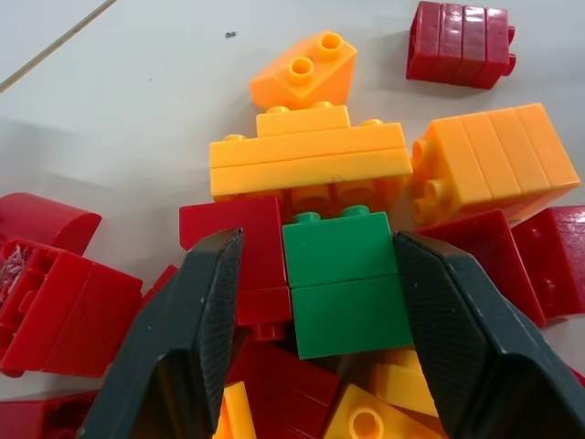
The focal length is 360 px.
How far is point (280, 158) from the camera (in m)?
0.114
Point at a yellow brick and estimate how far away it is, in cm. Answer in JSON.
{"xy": [400, 386], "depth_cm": 9.4}
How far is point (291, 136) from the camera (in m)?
0.117
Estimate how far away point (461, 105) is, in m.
0.150
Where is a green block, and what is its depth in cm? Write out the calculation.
Pixel: (356, 315)
Edge pixels: (295, 325), (405, 309)
Size in pixels = √((405 - 295)² + (325 - 309)²) = 111 px
Real size ≈ 2.9 cm
Distance from the camera = focal length · real size / size in pixels = 360 · 2.9 / 111 = 9.4 cm
